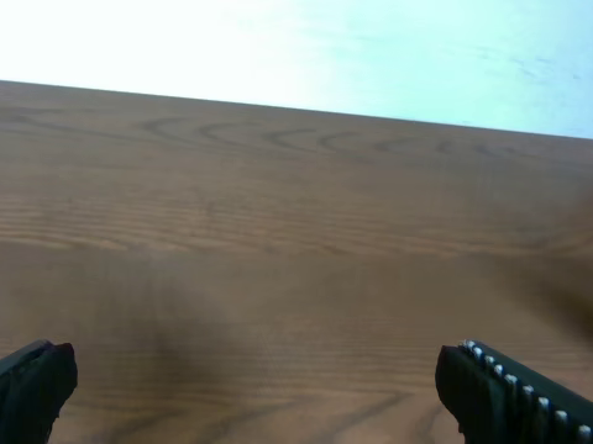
* **the surface at 416,411 depth value:** 400 mm
* **more remote of the surface at 498,159 and the surface at 63,119:** the surface at 498,159
* **camera depth of the surface at 205,398:** 354 mm
* **camera-to-surface at 392,407 distance:** 395 mm
* **the surface at 550,257 distance from lens:** 622 mm
* **the surface at 416,411 to the surface at 392,407 dist:** 26 mm
* **measured depth of the surface at 73,89:** 631 mm
* **line length the surface at 498,159 to the surface at 73,89:** 776 mm
